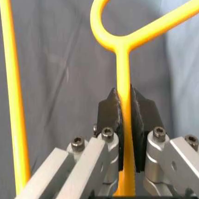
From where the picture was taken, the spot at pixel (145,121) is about 3.7 inches away.
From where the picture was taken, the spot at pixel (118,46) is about 5.4 inches away.
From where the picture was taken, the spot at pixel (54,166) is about 2.8 inches away.
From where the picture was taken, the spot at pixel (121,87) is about 4.9 inches away.
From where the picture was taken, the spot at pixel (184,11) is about 5.0 inches away.
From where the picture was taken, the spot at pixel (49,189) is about 2.5 inches away.
